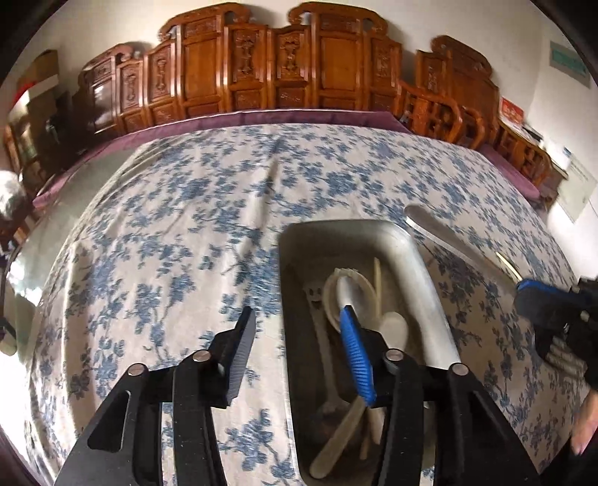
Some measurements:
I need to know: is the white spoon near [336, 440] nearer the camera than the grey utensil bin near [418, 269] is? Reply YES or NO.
YES

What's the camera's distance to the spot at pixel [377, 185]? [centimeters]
It's about 33.7 centimeters away.

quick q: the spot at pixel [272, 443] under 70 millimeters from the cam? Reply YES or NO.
NO

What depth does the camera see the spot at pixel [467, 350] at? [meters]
That's 0.171 meters.

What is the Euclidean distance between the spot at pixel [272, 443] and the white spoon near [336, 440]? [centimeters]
Somewhere around 4.8 centimeters.

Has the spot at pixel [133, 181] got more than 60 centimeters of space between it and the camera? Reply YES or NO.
NO

